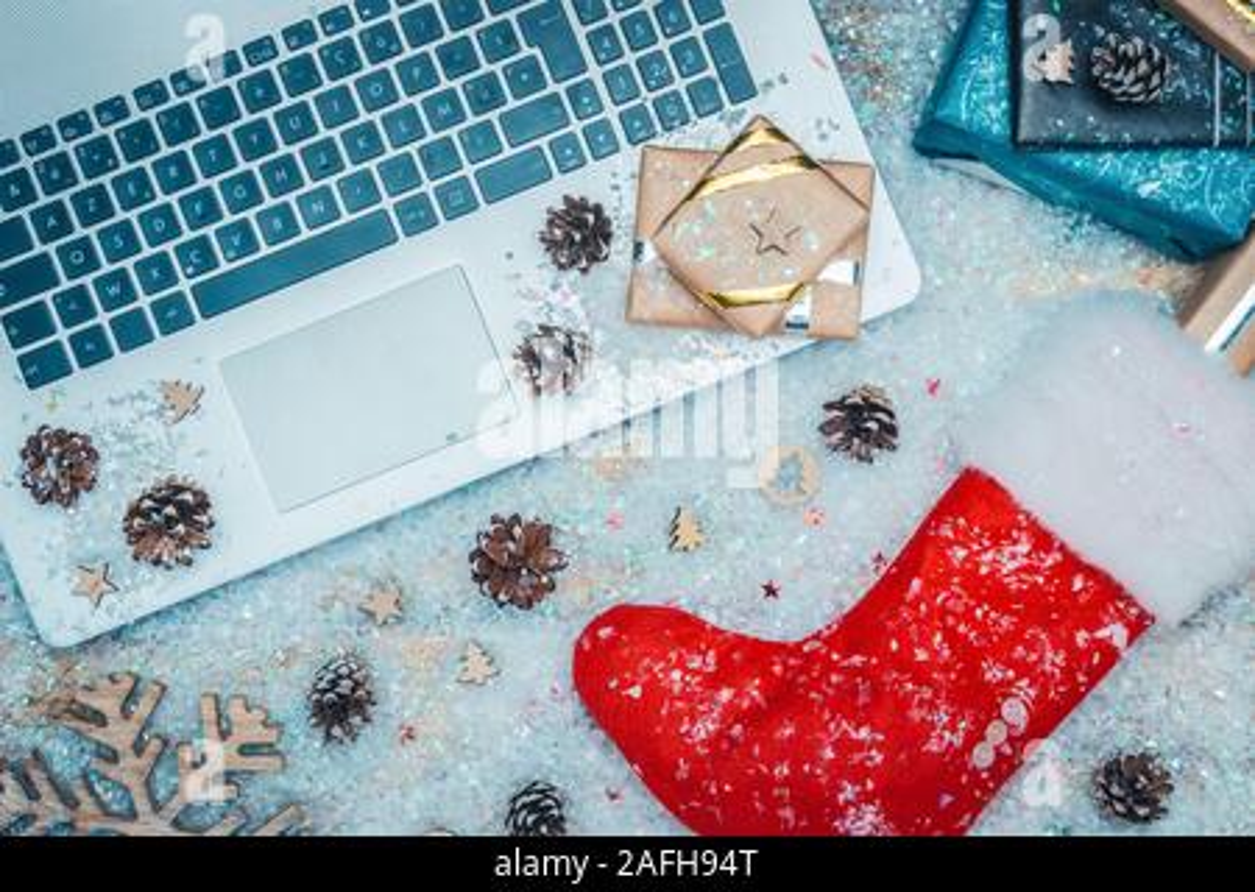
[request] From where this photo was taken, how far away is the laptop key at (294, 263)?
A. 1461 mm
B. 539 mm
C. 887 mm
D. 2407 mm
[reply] C
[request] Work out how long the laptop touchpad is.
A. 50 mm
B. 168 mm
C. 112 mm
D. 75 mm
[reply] C
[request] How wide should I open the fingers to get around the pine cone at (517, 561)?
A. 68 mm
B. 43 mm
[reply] B
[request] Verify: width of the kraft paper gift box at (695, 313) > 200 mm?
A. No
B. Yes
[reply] A
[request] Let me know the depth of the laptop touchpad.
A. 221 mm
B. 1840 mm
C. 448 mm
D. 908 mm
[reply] D
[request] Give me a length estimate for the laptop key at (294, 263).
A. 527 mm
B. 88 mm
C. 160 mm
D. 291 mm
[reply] B
